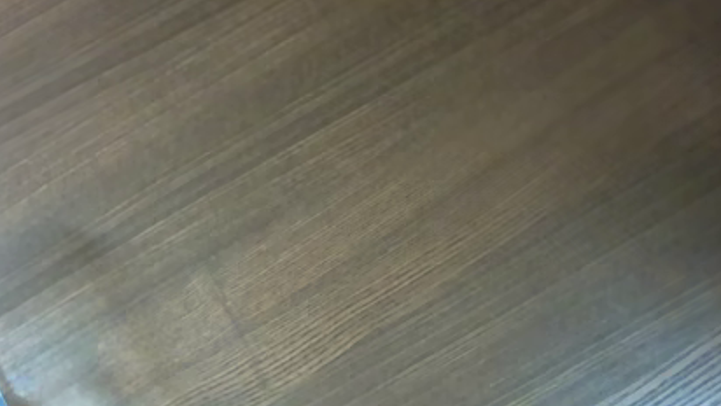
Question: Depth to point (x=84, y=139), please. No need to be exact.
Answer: 41 centimetres

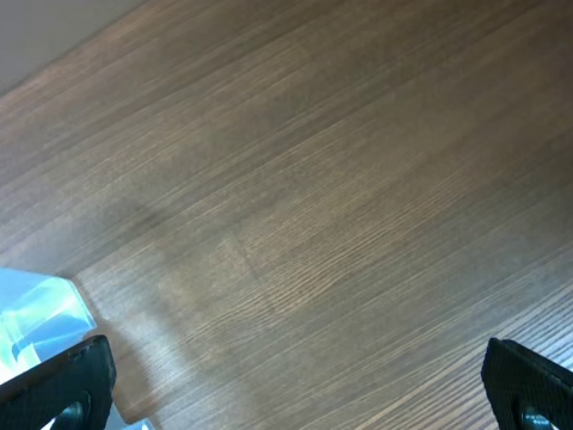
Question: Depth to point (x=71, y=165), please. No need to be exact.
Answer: 44 centimetres

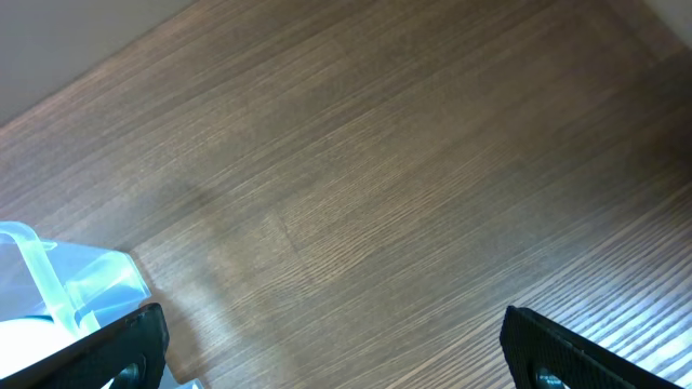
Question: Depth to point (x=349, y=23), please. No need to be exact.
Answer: 43 centimetres

